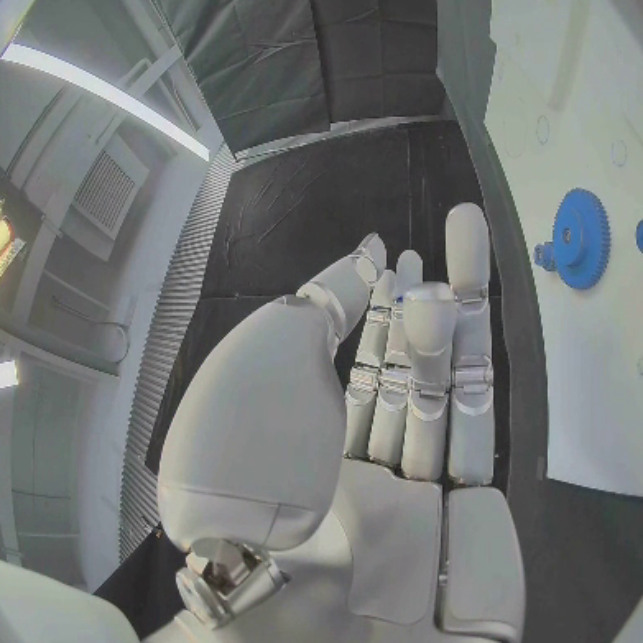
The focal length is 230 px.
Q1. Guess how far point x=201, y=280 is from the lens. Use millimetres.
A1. Roughly 1139 mm from the viewpoint.

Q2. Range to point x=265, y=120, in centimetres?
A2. Somewhere near 106.0 cm.

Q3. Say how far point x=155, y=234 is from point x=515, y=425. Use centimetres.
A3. roughly 221.7 cm

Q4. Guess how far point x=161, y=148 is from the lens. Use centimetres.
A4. Its depth is about 192.0 cm.

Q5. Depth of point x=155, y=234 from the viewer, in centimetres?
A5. Approximately 152.9 cm.

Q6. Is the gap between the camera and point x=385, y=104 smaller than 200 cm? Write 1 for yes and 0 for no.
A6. 1

